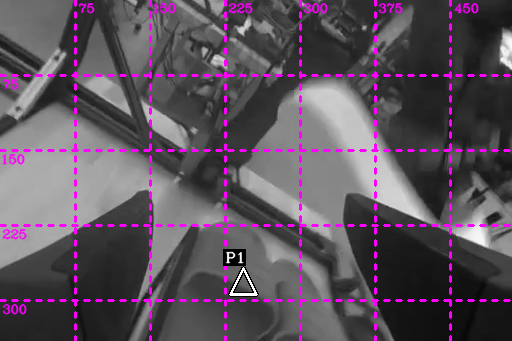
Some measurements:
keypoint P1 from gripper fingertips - 223 mm.
